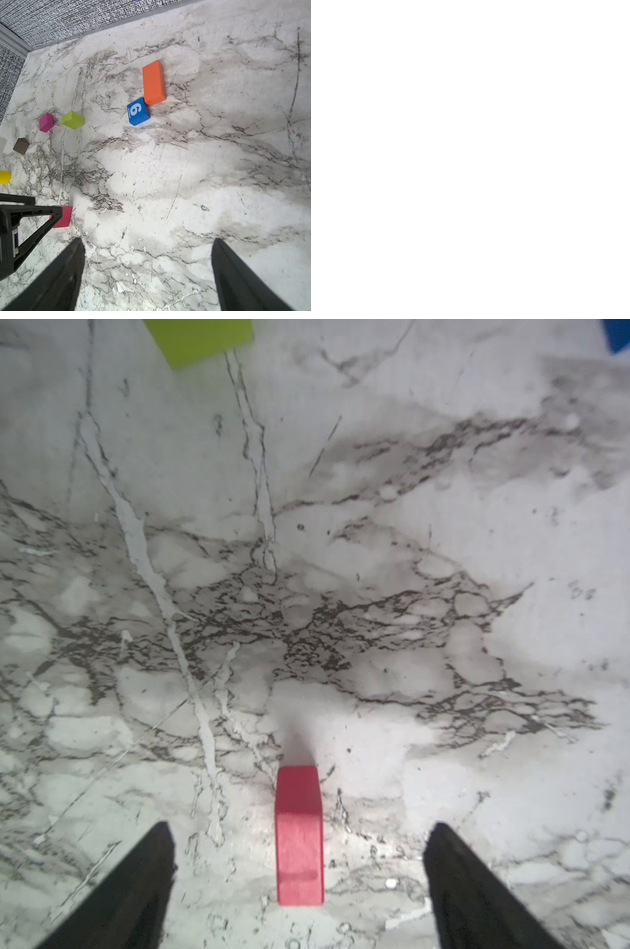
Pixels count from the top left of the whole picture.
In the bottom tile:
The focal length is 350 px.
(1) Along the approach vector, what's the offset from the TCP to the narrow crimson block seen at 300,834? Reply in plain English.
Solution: The approach depth from the fingertips to the narrow crimson block seen at 300,834 is about 0.011 m.
